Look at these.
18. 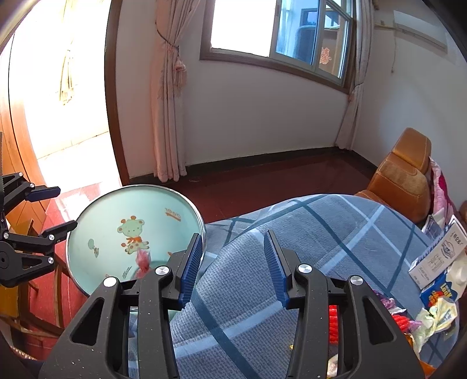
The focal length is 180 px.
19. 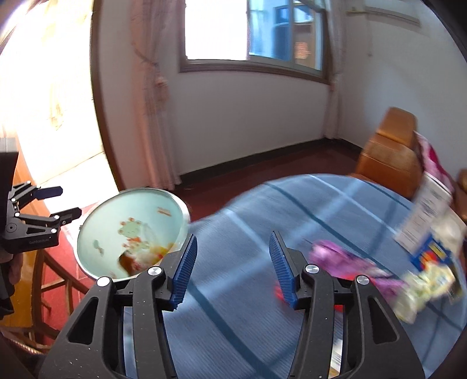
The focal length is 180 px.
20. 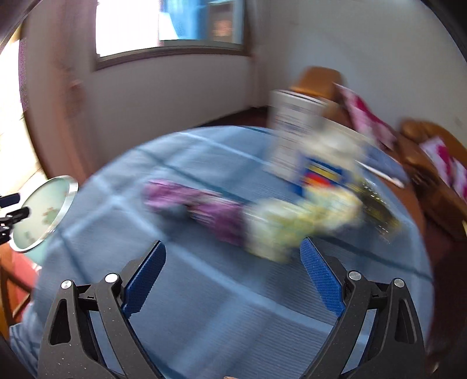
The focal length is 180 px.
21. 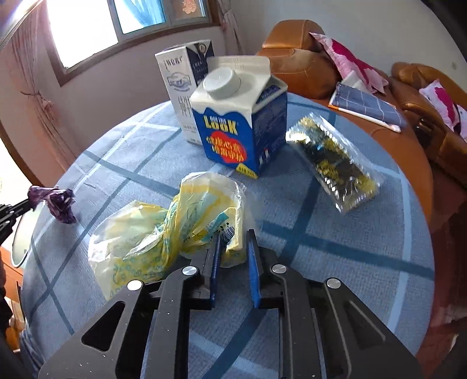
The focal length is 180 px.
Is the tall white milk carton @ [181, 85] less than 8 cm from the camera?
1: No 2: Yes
1: No
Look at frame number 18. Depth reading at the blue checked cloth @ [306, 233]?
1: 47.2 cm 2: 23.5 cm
2: 23.5 cm
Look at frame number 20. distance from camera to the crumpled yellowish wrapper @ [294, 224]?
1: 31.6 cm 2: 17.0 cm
2: 17.0 cm
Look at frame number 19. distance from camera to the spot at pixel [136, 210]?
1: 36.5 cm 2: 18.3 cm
1: 36.5 cm
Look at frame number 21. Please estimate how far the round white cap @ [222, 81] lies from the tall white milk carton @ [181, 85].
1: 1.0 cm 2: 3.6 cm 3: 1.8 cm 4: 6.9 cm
4: 6.9 cm
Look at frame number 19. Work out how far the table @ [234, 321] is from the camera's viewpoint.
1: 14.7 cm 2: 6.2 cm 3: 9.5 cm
1: 14.7 cm
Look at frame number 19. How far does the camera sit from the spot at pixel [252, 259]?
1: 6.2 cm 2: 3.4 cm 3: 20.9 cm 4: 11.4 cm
3: 20.9 cm
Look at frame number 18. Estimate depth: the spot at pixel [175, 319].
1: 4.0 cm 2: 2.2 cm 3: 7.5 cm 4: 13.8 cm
4: 13.8 cm
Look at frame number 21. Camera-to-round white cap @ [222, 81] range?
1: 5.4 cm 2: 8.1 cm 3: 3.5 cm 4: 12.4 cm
4: 12.4 cm
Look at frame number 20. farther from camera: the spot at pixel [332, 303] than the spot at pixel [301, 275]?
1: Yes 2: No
2: No
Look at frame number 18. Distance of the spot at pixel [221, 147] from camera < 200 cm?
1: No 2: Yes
2: Yes
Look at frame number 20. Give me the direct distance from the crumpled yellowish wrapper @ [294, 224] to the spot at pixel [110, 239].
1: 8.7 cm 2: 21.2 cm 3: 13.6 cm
2: 21.2 cm
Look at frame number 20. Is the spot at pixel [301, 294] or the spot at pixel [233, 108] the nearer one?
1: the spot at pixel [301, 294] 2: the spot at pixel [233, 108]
1: the spot at pixel [301, 294]
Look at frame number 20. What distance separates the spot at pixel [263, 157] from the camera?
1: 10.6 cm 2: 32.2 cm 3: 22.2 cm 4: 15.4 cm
2: 32.2 cm
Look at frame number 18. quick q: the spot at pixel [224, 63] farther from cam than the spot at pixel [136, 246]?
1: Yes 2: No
1: Yes
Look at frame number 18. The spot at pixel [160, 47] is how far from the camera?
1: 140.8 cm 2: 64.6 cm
2: 64.6 cm
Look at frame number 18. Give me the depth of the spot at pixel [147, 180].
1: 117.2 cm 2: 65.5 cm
1: 117.2 cm
